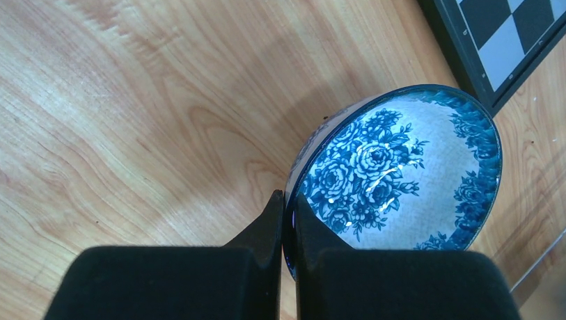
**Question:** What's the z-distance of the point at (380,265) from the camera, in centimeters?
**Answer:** 3.3 centimeters

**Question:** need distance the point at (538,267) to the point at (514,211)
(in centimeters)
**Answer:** 11.6 centimeters

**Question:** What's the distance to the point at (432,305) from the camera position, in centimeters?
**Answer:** 3.0 centimeters

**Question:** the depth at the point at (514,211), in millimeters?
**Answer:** 294 millimeters

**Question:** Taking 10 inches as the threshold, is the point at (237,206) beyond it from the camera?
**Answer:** No

